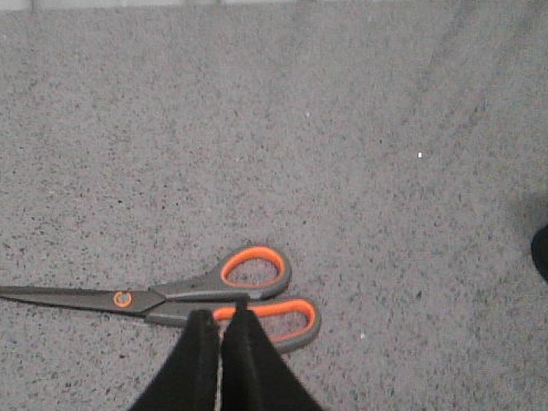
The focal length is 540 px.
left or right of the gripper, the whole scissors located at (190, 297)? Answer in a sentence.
The side of the gripper that the whole scissors located at (190, 297) is on is the left.
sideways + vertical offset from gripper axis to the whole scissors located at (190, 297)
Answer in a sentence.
In the gripper frame, pointing the fingers straight at the whole scissors located at (190, 297) calls for a shift of 0.017 metres to the left and 0.103 metres down.
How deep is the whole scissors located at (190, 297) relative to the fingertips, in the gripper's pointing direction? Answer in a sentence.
The along-axis distance from the fingertips to the whole scissors located at (190, 297) works out to 0.192 metres.
